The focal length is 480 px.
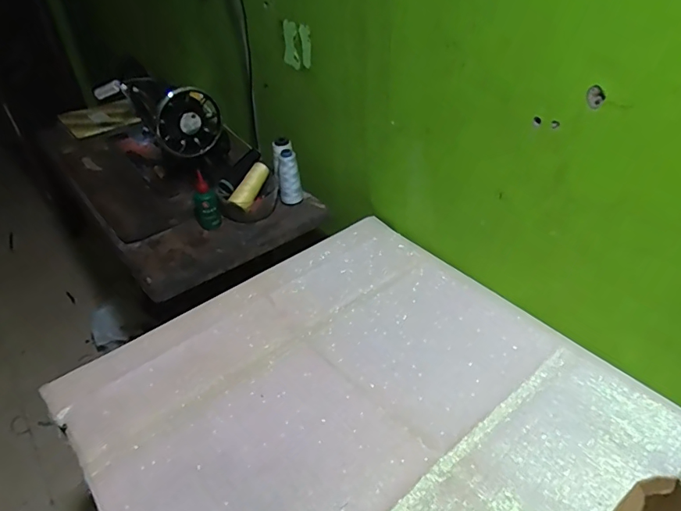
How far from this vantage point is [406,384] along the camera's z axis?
647mm

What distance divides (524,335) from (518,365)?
0.181ft

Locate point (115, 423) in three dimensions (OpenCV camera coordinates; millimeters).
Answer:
(-289, 217, 618)

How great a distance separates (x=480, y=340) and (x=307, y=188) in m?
0.493

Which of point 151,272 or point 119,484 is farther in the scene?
point 151,272

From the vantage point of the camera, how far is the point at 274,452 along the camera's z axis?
23.01 inches

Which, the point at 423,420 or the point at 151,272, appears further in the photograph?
the point at 151,272

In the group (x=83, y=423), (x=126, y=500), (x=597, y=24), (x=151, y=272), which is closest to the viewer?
(x=597, y=24)

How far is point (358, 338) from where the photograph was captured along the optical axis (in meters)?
0.707

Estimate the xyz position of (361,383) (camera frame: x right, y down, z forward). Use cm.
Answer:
(2.9, 17.4, 65.3)

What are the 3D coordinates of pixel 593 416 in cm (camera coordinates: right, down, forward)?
(31.3, 19.8, 59.3)

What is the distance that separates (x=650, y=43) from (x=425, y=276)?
0.446 metres

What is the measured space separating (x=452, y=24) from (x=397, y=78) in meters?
0.132

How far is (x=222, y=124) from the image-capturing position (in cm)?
96.6

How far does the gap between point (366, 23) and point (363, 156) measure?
0.757 feet

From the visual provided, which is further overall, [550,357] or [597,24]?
[550,357]

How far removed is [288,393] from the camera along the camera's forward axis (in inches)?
25.42

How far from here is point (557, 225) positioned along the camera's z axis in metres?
0.622

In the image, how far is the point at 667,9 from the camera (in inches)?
17.40

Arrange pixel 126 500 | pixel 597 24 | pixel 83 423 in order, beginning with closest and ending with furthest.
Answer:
pixel 597 24
pixel 126 500
pixel 83 423

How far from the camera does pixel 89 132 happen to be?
1.261m

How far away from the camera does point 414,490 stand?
0.536 m

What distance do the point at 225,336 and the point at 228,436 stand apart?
16.1cm
